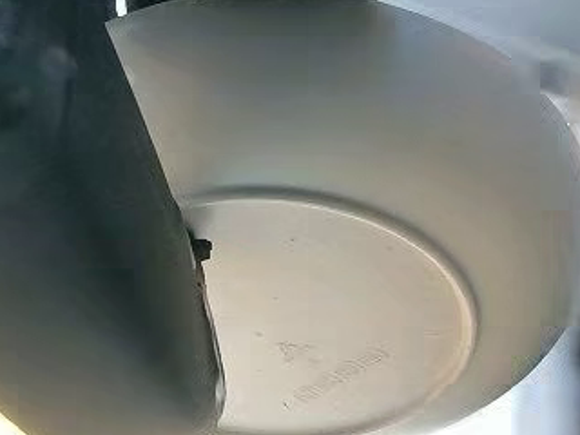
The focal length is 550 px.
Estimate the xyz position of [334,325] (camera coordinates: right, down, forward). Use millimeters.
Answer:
(9, 23, 124)

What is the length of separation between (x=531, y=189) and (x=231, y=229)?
59 millimetres

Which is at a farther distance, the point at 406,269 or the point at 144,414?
the point at 406,269

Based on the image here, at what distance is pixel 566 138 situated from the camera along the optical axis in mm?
120

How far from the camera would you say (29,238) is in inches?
1.96

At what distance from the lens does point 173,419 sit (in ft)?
0.233

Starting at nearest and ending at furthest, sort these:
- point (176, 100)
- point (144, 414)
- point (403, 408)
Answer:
1. point (144, 414)
2. point (176, 100)
3. point (403, 408)

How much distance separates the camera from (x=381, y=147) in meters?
0.105

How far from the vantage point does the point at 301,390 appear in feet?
0.450

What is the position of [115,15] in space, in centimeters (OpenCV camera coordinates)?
(-3.4, -3.9, 10.2)

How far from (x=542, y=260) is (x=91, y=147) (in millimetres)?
100

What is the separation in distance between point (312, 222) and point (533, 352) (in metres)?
0.065

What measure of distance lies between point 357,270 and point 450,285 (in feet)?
0.061

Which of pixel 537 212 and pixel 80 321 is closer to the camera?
pixel 80 321

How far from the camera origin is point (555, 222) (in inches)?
4.73

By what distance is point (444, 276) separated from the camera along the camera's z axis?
0.383 ft

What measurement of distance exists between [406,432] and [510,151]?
0.075m

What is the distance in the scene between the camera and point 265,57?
10.1 centimetres

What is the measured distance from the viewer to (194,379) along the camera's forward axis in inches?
2.96

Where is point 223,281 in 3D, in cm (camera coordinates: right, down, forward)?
(-1.4, 1.4, 11.5)

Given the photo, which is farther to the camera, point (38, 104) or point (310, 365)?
point (310, 365)

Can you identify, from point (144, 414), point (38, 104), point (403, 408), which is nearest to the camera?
point (38, 104)
